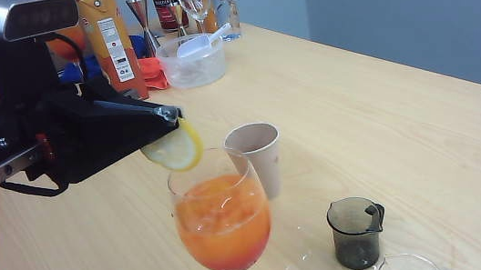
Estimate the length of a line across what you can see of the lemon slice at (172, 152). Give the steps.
Real span ≈ 3.8 cm
Endpoints: (159, 163), (197, 133)
Apparent span = √((197 - 159)² + (163 - 133)²) = 48 px
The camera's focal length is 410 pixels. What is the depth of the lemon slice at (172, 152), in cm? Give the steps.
Depth = focal length · real span / apparent span = 410 · 3.8 / 48 = 32.5 cm
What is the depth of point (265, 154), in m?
0.534
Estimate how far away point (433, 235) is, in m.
0.489
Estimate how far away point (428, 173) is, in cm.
58.1
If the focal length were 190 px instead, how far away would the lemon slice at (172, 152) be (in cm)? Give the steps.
Depth = focal length · real span / apparent span = 190 · 3.8 / 48 = 15.0 cm
